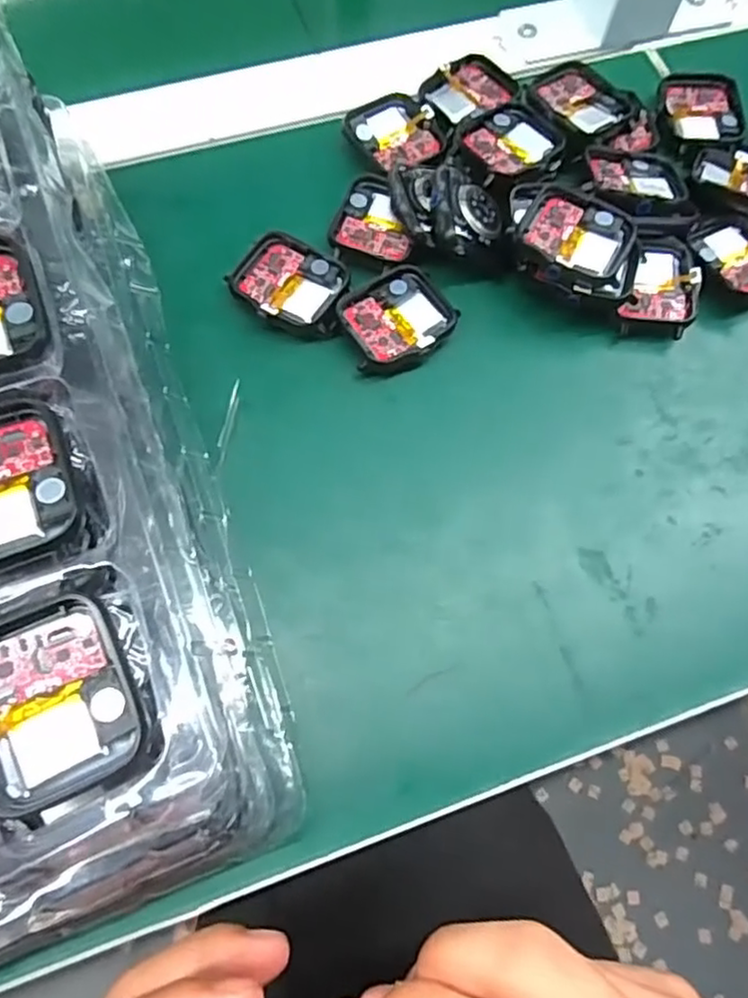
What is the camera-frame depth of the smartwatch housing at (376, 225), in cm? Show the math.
Edge pixels: (373, 175), (373, 260)
True size across the line of sight ≈ 3.7 cm
Size in pixels = 260 − 175 = 85 px
Focal length ≈ 640 px
Depth = focal length × true size / size in pixels = 640 × 3.7 / 85 = 27.9 cm
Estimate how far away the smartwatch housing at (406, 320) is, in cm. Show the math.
Edge pixels: (359, 369), (457, 309)
True size across the line of sight ≈ 4.7 cm
Size in pixels = √((457 − 359)² + (369 − 309)²) = 115 px
Depth = focal length × true size / size in pixels = 640 × 4.7 / 115 = 26.2 cm
